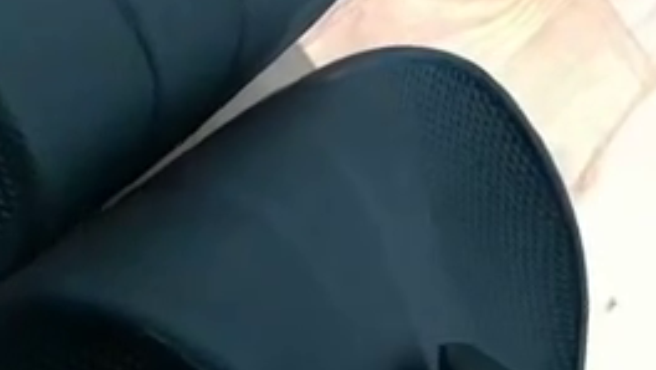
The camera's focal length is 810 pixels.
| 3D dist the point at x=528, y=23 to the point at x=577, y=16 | 3.0cm |
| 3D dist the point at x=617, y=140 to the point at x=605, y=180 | 2.0cm |
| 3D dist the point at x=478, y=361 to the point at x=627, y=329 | 19.8cm |
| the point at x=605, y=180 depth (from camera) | 29.3cm |
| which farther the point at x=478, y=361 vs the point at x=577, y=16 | The point at x=577, y=16 |
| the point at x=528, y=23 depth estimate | 29.6cm |
